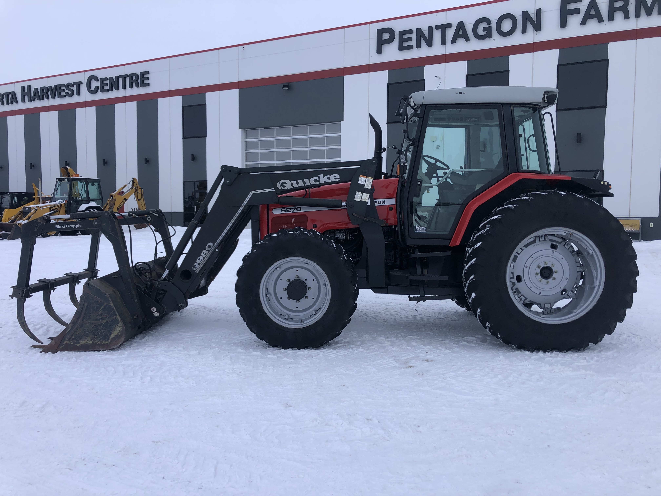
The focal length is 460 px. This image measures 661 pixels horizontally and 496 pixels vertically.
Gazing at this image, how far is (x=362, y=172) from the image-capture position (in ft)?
14.0

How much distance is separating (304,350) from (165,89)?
1870cm

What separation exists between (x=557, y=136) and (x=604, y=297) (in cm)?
1171

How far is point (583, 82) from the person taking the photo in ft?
44.3

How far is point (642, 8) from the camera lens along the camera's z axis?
12.7 meters

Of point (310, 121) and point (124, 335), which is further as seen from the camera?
point (310, 121)

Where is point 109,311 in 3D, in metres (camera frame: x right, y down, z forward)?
(-1.95, 0.56, 4.04)

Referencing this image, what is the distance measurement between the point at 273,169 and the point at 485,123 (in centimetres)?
201

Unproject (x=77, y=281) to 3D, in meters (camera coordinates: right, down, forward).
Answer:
(-2.59, 0.35, 4.69)

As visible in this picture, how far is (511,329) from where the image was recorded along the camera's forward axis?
3.85 m

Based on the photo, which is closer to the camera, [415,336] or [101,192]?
[415,336]

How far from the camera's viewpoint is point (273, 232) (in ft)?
15.2

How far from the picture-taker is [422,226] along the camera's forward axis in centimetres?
424

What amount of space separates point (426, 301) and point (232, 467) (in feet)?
14.0

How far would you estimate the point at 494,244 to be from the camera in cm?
382

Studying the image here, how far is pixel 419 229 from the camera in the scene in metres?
4.24

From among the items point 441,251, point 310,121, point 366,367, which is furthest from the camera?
point 310,121

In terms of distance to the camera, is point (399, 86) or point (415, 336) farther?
point (399, 86)

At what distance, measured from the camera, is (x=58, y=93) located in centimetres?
2208

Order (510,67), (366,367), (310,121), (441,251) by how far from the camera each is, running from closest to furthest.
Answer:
1. (366,367)
2. (441,251)
3. (510,67)
4. (310,121)

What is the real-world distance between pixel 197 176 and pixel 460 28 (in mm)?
11608

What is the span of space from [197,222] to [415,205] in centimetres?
208

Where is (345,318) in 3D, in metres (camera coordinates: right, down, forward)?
(0.13, 0.61, 3.96)
